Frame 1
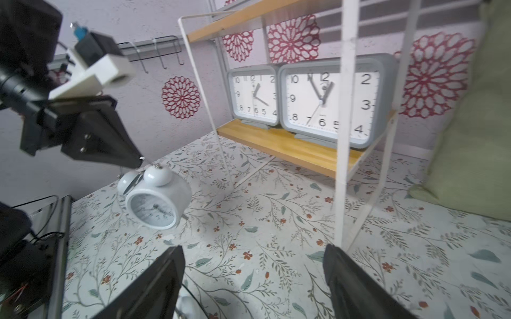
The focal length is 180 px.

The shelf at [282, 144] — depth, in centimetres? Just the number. 29
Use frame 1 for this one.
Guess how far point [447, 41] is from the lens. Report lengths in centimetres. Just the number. 37
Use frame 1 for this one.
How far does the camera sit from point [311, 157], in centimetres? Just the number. 25
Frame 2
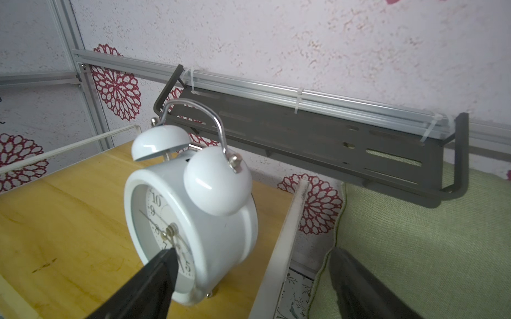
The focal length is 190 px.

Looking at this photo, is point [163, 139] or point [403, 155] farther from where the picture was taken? point [403, 155]
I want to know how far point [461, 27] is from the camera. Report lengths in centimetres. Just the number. 25
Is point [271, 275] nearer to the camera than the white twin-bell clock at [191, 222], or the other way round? white twin-bell clock at [191, 222]
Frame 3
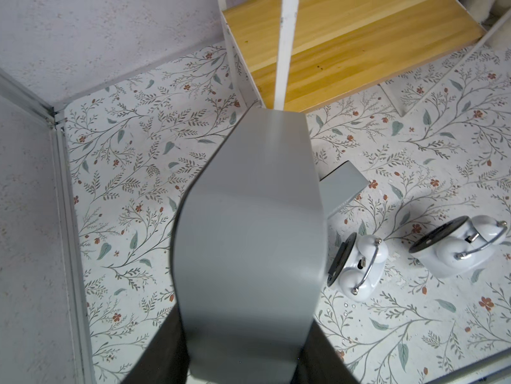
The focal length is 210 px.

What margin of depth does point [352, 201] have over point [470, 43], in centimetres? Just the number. 11
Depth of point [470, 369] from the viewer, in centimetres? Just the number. 33
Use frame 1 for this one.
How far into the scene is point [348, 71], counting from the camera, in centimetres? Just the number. 15
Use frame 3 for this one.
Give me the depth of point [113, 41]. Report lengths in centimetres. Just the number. 45
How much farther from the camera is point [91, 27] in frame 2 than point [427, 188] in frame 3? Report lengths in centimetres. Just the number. 11
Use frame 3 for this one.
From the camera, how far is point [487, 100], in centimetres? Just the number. 44
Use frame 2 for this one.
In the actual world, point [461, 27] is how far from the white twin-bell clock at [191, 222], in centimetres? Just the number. 40
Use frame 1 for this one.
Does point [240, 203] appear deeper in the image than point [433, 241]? yep
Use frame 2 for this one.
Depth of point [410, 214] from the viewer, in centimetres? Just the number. 27
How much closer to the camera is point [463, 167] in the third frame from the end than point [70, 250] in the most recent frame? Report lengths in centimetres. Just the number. 12
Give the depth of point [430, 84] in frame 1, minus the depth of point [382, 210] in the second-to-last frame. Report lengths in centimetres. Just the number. 12
